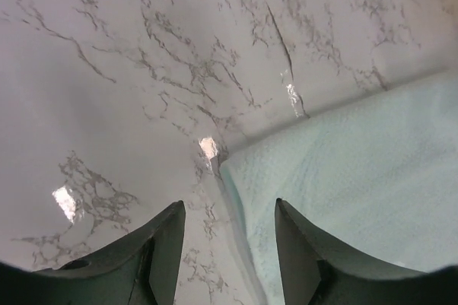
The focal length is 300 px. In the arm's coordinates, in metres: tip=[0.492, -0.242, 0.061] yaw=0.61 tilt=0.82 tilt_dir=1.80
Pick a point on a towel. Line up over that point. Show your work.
Towel: at (370, 168)
Where the gripper would land: (201, 188)
Gap right in the picture ≈ 0.147 m
Gap up in the picture ≈ 0.005 m
Picture right, in the arm's axes = (cos(yaw), sin(yaw)) = (cos(0.61), sin(0.61)) = (0.820, 0.573)
Picture up, in the arm's axes = (-sin(yaw), cos(yaw)) = (-0.573, 0.820)
Move = gap right × picture right + gap up × picture up = 0.147 × (0.820, 0.573) + 0.005 × (-0.573, 0.820) = (0.118, 0.088) m
New position = tip + move = (0.492, -0.242) + (0.118, 0.088) = (0.610, -0.154) m
Length of the move = √(0.118² + 0.088²) = 0.147 m
Lined up before the move (within 0.02 m)? 0.147 ≥ 0.02, so no
